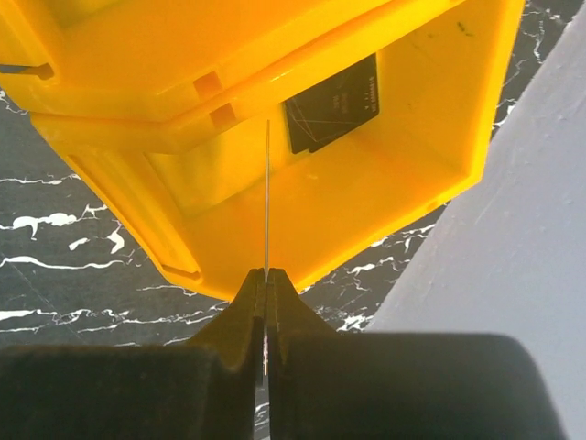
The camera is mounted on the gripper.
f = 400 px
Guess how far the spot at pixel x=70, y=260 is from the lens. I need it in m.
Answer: 0.219
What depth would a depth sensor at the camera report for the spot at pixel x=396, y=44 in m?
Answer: 0.215
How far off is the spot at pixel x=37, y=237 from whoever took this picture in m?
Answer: 0.199
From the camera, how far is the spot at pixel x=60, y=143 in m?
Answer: 0.137
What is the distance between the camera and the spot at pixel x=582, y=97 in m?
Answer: 0.307
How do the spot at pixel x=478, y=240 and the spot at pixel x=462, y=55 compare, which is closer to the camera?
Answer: spot at pixel x=462, y=55
